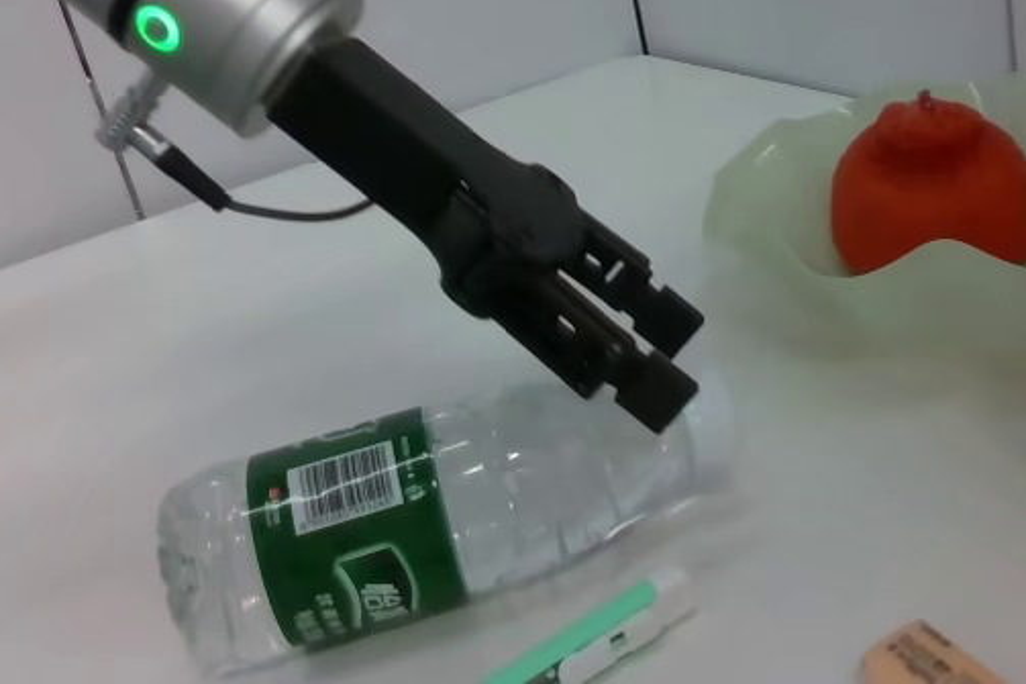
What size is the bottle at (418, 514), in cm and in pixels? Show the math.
Physical span ≈ 17.1 cm
Endpoints: (168, 587), (730, 424)
Apparent span = sqrt((730 - 168)^2 + (587 - 424)^2) = 585 px
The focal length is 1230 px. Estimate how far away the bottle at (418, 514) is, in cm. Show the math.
Distance from the camera = focal length * physical span / apparent span = 1230 * 17.1 / 585 = 36.0 cm
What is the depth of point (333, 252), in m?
0.702
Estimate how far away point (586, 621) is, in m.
0.346
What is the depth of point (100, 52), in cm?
80.2
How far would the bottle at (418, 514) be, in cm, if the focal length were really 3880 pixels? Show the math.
Distance from the camera = focal length * physical span / apparent span = 3880 * 17.1 / 585 = 113.4 cm
